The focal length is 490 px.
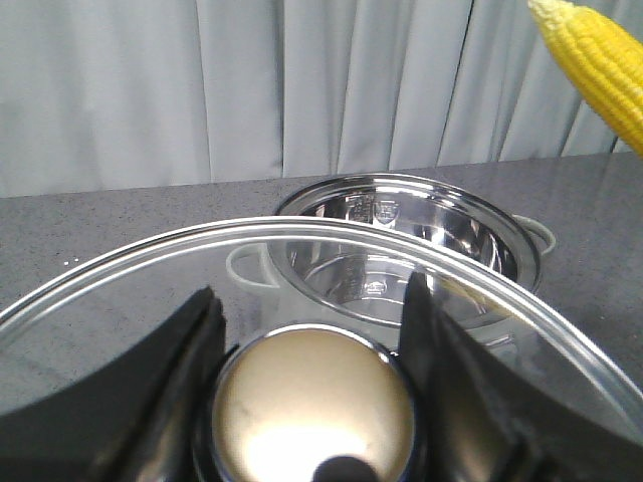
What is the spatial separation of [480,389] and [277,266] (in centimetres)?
32.3

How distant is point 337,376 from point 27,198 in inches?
29.66

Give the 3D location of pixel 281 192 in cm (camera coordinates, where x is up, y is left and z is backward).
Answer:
(4.2, 6.4, -77.4)

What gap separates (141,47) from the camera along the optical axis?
0.654 meters

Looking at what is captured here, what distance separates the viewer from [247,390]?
9.5 centimetres

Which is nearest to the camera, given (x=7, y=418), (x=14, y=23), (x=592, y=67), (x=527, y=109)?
(x=7, y=418)

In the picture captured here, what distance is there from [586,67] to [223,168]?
1.839 feet

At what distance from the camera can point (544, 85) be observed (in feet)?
2.797

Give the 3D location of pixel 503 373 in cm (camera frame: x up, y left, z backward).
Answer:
(-2.6, -3.1, -8.5)

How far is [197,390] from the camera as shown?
0.095m

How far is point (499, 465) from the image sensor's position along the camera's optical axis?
0.071 metres

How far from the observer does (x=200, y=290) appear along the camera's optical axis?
115 mm

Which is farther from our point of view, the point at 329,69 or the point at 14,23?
the point at 329,69

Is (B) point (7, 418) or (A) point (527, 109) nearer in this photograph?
(B) point (7, 418)

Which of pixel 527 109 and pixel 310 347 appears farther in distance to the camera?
pixel 527 109

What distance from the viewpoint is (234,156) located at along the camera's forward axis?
2.526 ft

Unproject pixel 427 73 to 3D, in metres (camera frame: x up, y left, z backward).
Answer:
(0.229, -0.166, -0.782)

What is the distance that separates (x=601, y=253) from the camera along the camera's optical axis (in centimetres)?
66.9

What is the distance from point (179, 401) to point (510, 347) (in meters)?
0.329

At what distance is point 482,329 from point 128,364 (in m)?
0.311

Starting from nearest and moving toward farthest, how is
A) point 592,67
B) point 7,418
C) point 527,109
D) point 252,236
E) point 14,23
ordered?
point 7,418 < point 252,236 < point 592,67 < point 14,23 < point 527,109

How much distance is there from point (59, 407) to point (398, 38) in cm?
75.9

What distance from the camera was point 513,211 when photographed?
2.490 ft
